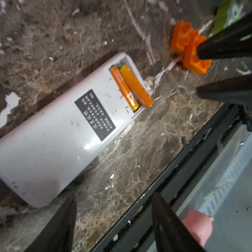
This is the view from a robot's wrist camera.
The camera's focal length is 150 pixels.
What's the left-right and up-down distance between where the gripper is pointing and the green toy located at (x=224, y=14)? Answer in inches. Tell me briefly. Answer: 6.4in to the right and 4.7in up to line up with the green toy located at (x=224, y=14).
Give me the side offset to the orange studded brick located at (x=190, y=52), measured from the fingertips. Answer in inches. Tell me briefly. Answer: 3.7in to the right, more or less.
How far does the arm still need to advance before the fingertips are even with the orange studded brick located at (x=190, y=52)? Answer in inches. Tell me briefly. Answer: Approx. 4.8in.
